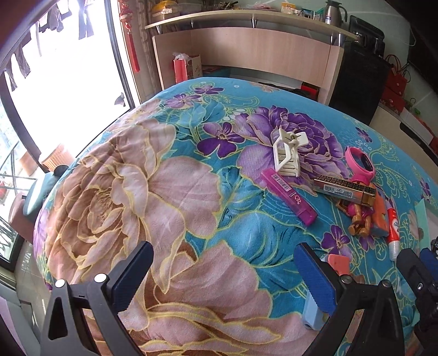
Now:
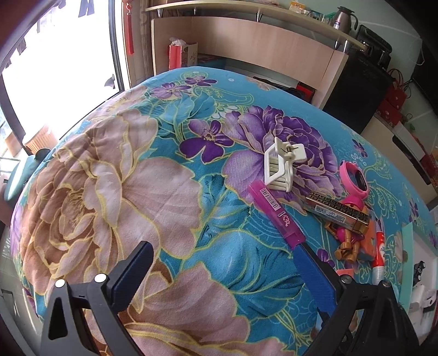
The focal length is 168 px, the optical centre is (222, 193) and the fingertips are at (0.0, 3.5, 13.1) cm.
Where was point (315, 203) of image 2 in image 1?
[323, 184]
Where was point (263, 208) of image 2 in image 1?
[276, 191]
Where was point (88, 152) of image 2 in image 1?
[113, 157]
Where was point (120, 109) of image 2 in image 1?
[138, 120]
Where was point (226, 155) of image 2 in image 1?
[239, 150]
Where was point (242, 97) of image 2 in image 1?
[248, 101]
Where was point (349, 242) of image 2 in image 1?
[359, 215]
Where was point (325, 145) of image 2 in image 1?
[329, 134]
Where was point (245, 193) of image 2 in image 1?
[259, 180]
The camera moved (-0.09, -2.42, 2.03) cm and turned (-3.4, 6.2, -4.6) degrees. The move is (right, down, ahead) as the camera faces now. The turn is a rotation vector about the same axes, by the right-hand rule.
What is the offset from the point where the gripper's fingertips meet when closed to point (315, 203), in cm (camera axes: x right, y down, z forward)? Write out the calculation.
Match in image 1: (323, 184)
Lens distortion: too large to triangulate
Depth by eye: about 16.1 cm
Right of the camera: about 10.0 cm
Down from the camera: about 1.1 cm
From the fingertips = (right, down, depth) - fingertips = (10.0, 1.1, 16.1) - (0.0, 3.5, 13.1) = (10.0, -2.4, 3.0) cm
Would the fingertips close on that exact spot? no
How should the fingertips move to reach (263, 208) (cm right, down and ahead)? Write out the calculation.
Match in image 1: (276, 191)
Lens distortion: small
With the camera's turn undone = (276, 191) rotated by (3.4, -6.2, 4.6) degrees = (257, 185)
Disparity in y = 185 - 208 = -23 px
Pixels from centre = 185 - 193 = -8 px
Depth = (focal length * move down - pixels from centre * move ahead) / disparity = (168 * (-2.42) - (-8) * 2.03) / (-23) = (-406.56 - (-16.24)) / (-23) = -390.32 / (-23) = 17.0 cm
Right of the camera: about 4.3 cm
Down from the camera: about 1.6 cm
From the fingertips = (right, down, depth) - fingertips = (4.3, 1.6, 17.0) - (0.0, 3.5, 13.1) = (4.3, -1.9, 3.9) cm
Would the fingertips close on that exact spot? no
